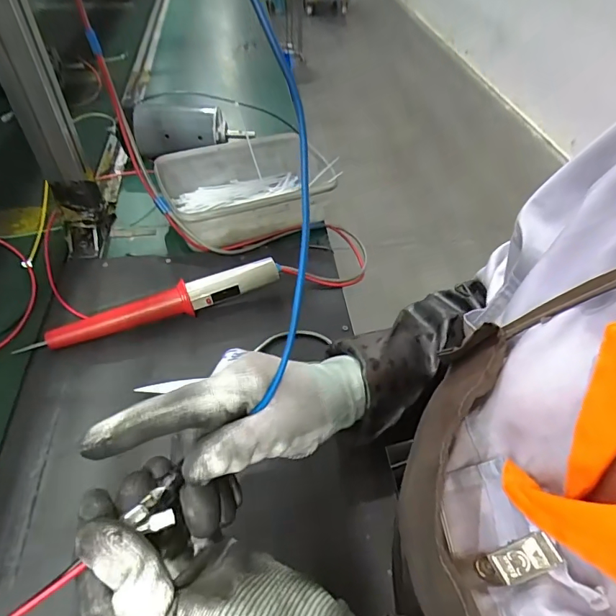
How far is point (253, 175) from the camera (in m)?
0.572
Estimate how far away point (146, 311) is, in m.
0.456
